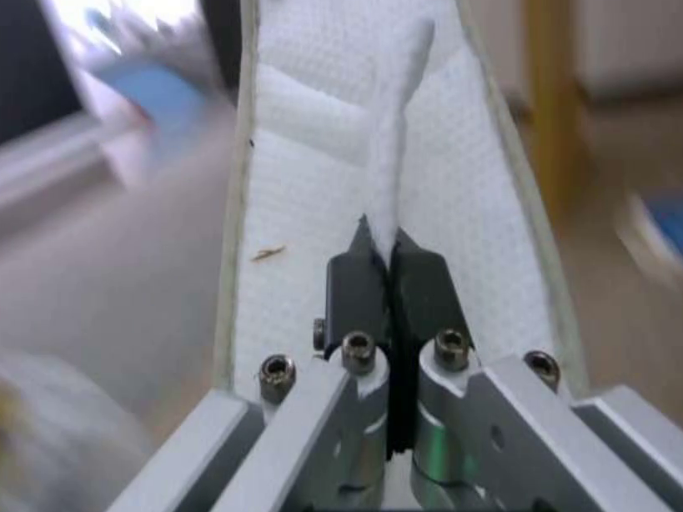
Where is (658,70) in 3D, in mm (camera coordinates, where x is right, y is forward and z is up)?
(875, 1076, 385)

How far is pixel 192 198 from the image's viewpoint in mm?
2014

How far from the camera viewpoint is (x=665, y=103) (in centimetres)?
107.7

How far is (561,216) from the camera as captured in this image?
79.8cm

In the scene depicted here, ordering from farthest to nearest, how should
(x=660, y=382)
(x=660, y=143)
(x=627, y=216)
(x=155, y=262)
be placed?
(x=155, y=262), (x=660, y=143), (x=627, y=216), (x=660, y=382)

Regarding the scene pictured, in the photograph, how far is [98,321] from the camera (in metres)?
1.242

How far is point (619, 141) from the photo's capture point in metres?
1.006

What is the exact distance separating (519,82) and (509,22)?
0.480 feet

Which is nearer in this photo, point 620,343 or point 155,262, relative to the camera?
point 620,343

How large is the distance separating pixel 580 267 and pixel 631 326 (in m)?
0.145

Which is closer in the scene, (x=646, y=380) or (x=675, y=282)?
(x=646, y=380)

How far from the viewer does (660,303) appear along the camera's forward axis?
58.6cm

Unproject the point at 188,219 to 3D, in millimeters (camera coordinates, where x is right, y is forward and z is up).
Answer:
(-685, 1776, 123)

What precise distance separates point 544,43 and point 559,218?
10.49 inches

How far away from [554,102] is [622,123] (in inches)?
19.81

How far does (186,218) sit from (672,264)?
169.4 cm

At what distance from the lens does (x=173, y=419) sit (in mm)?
763

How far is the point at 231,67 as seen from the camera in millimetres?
2590

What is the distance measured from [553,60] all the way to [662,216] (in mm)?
271

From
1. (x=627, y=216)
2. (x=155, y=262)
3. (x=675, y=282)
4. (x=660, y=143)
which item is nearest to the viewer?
(x=675, y=282)

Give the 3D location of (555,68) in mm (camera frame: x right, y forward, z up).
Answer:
(405, 739, 266)

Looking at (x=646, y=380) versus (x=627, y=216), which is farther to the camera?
(x=627, y=216)

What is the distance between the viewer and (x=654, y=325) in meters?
0.561
